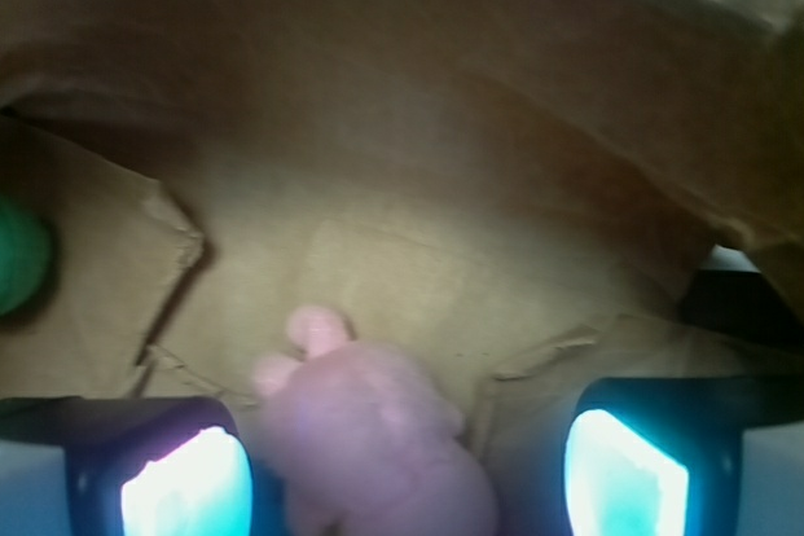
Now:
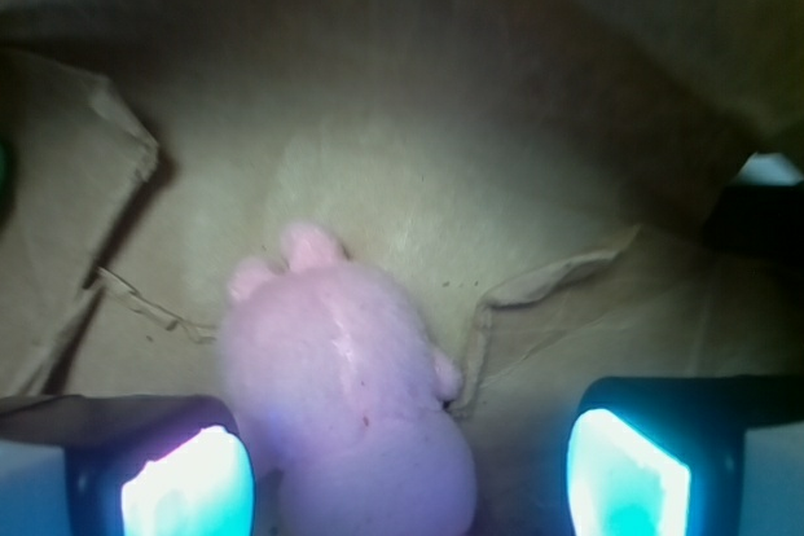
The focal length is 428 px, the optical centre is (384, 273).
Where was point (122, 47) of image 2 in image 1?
[158, 136]
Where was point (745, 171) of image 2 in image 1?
[712, 258]
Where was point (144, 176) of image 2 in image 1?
[189, 263]
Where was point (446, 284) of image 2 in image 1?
[460, 354]
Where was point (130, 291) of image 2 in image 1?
[178, 366]
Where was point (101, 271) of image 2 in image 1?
[151, 347]
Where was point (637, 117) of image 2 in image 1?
[621, 213]
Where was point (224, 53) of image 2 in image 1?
[256, 147]
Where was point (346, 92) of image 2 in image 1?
[368, 185]
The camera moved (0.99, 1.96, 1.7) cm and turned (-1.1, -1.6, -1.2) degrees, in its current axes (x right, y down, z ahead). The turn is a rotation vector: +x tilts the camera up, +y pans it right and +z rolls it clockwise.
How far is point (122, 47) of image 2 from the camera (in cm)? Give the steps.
Same point in image 1: (158, 136)
Lens distortion: too large to triangulate
Estimated depth ≈ 12.5 cm
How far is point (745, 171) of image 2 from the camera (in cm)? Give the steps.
Same point in image 1: (712, 258)
Lens distortion: too large to triangulate
Estimated depth ≈ 8.9 cm
